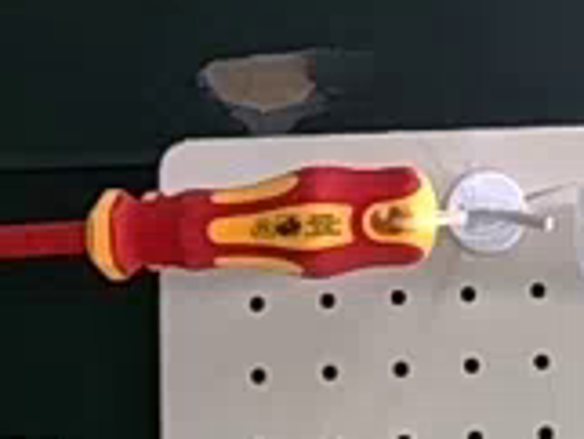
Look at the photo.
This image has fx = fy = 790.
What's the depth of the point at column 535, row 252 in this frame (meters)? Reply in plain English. The distance between the lens and the point at column 535, row 252 is 0.319 m.
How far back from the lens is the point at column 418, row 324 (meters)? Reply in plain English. Measured from the camera, the point at column 418, row 324 is 0.326 m away.
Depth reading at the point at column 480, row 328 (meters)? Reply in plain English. The point at column 480, row 328 appears at a camera distance of 0.322 m.
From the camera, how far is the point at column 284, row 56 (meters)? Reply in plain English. Relative to the camera, the point at column 284, row 56 sits at a depth of 0.362 m.
